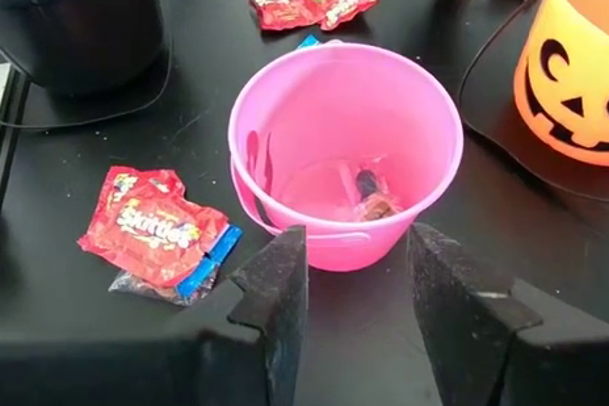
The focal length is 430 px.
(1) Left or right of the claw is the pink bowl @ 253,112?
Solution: left
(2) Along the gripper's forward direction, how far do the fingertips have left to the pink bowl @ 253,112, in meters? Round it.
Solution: 0.19
